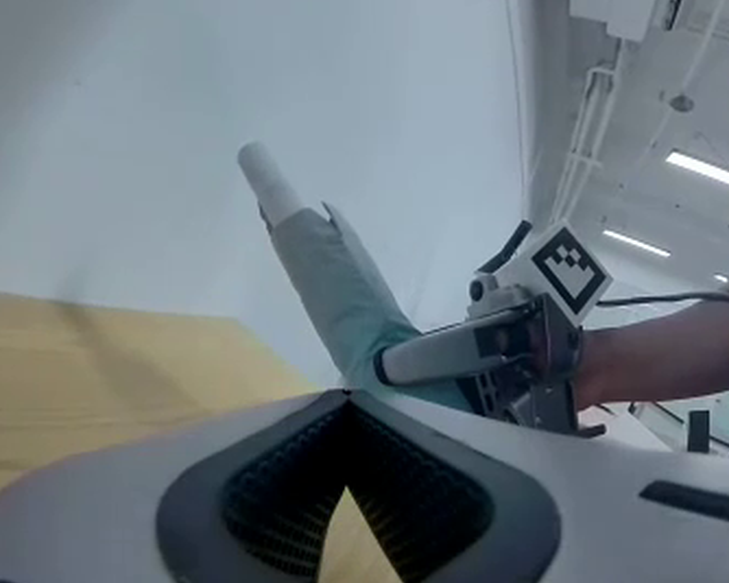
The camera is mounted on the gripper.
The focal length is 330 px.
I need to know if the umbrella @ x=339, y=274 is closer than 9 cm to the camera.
No
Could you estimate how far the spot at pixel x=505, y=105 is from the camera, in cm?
Roughly 148.1 cm.
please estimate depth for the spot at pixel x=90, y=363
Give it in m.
Close to 0.273 m.
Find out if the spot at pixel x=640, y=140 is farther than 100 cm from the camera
Yes
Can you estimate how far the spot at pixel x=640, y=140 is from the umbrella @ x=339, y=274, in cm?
Looks like 512.4 cm.
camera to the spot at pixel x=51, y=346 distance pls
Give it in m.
Approximately 0.253 m.
